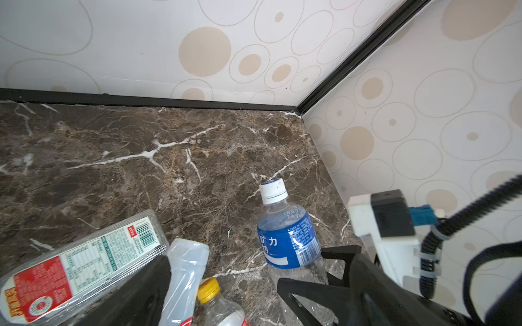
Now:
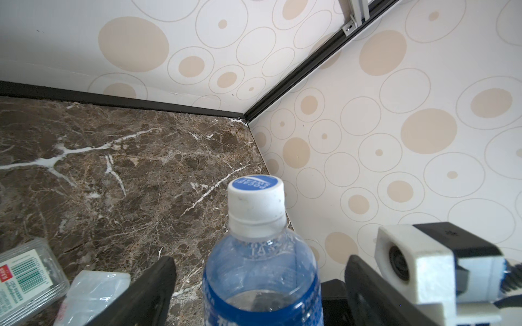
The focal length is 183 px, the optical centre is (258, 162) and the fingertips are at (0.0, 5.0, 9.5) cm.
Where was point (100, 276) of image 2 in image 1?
[189, 243]
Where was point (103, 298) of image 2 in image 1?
[192, 261]
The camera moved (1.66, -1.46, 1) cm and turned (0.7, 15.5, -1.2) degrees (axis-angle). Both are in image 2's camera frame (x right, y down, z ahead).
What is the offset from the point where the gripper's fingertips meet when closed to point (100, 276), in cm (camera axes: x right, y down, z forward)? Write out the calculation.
Same point in image 1: (189, 243)
Lens distortion: small
With the camera's turn undone = (189, 243) rotated by (-0.7, -15.5, 1.2) degrees = (121, 257)
Shift in x = 121 - 100 = 21 px
Pixels from centre = 121 - 258 = -137 px
Depth = (focal length × move right - pixels from centre × move ahead) / shift = (183 × 1.66 - (-137) × 1) / 21 = (303.78 - (-137)) / 21 = 440.78 / 21 = 21.0 cm
Right of the camera ≈ -18.2 cm
Down from the camera ≈ 12.2 cm
From the fingertips = (right, down, depth) - fingertips = (-18.2, 12.2, 21.0) - (0.0, 5.0, 9.5) = (-18.2, 7.2, 11.5) cm
Would the fingertips close on that exact spot? no
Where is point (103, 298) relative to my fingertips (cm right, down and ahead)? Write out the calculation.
Same point in image 1: (192, 261)
Lens distortion: small
With the camera's turn undone = (192, 261) rotated by (-0.7, -15.5, 1.2) degrees = (125, 277)
Shift in x = 125 - 103 = 22 px
Pixels from centre = 125 - 258 = -133 px
Depth = (focal length × move right - pixels from centre × move ahead) / shift = (183 × 1.66 - (-133) × 1) / 22 = (303.78 - (-133)) / 22 = 436.78 / 22 = 19.9 cm
Right of the camera ≈ -16.9 cm
Down from the camera ≈ 13.9 cm
From the fingertips = (right, down, depth) - fingertips = (-16.9, 13.9, 19.9) - (0.0, 5.0, 9.5) = (-16.9, 8.9, 10.4) cm
Would the fingertips close on that exact spot? no
